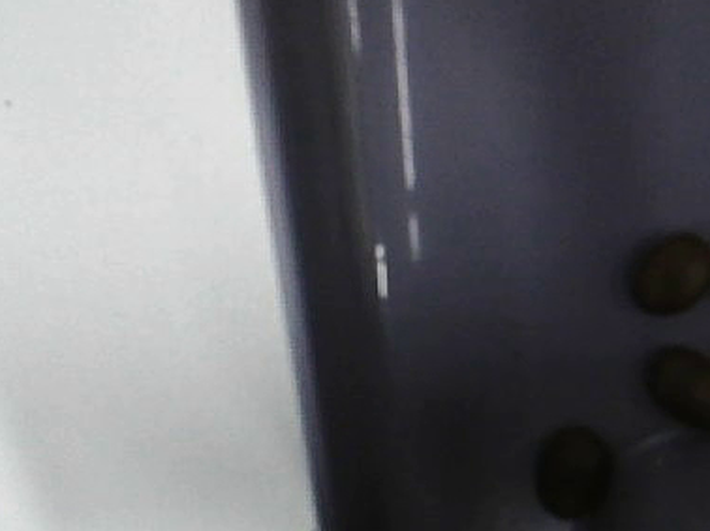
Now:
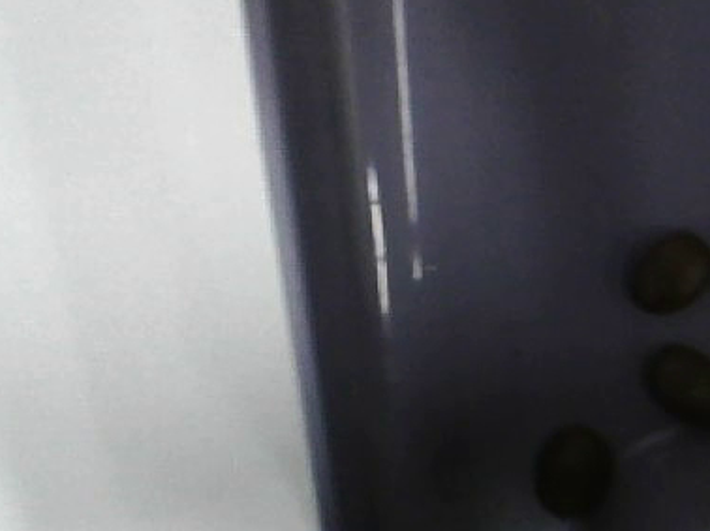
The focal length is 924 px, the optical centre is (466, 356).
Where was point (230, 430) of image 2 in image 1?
[241, 421]
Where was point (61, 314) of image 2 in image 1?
[75, 303]
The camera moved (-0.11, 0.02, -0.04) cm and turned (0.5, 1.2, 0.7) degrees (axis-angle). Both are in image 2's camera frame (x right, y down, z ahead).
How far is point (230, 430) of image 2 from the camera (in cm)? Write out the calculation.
In image 1: (241, 421)
Lens distortion: small
Corrected for the turn = (241, 421) rotated by (-0.5, -1.2, -0.7) degrees = (221, 432)
Disparity in x = 221 − 230 = -9 px, too small to triangulate
Depth by eye ≈ 13.5 cm
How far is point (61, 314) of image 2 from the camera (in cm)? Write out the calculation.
In image 1: (75, 303)
Lens distortion: small
Corrected for the turn = (75, 303) rotated by (-0.5, -1.2, -0.7) degrees = (52, 316)
Disparity in x = 52 − 61 = -9 px, too small to triangulate
Depth by eye ≈ 13.2 cm
